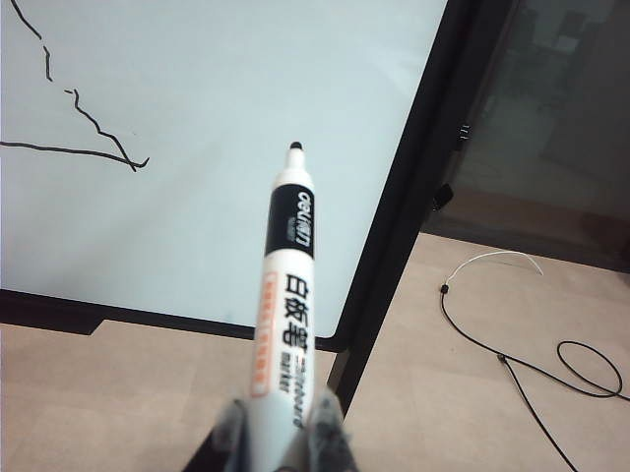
Need depth of the surface at (71, 451) from the camera.
39.6 inches
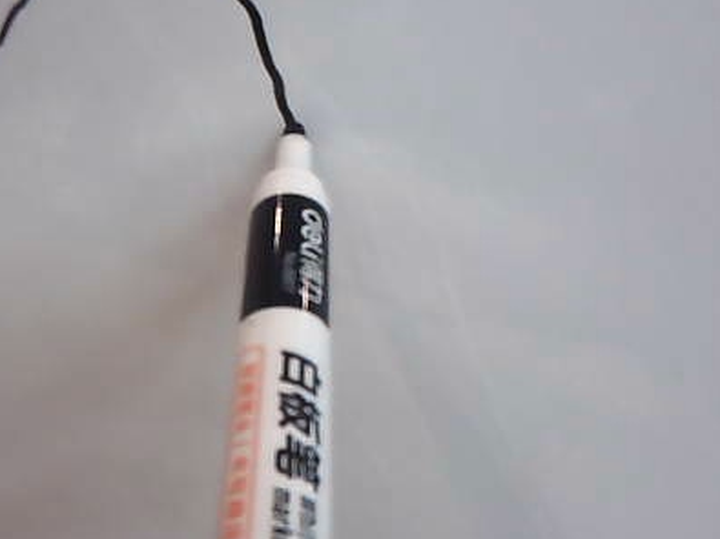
Need depth of the pen at (277, 416) from the camera.
4.2 inches
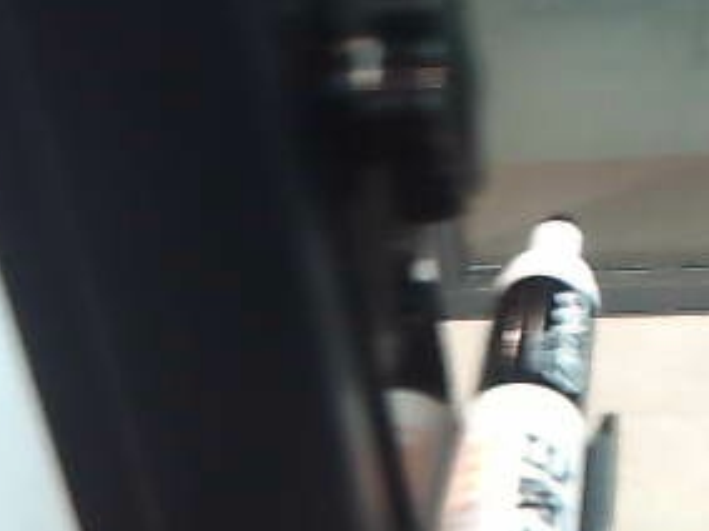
Need depth of the black clip at (399, 91) from the camera.
3.6 inches
